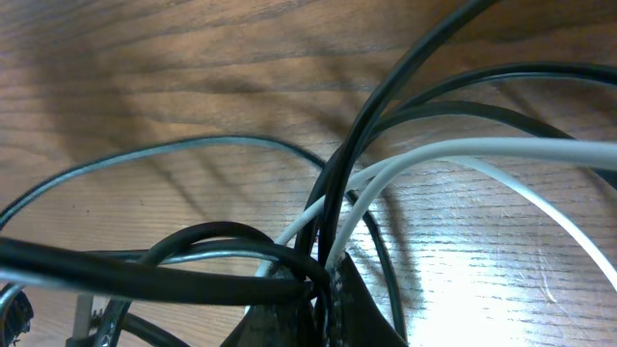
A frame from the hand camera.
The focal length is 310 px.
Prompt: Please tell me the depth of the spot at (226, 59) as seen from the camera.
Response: 6.1 inches

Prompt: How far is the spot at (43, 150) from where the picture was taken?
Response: 9.5 inches

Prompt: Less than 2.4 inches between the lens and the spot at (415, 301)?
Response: no

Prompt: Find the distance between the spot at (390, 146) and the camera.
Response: 5.3 inches

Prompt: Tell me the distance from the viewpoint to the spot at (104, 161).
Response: 8.4 inches

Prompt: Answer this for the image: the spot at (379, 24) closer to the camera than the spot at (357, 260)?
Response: yes

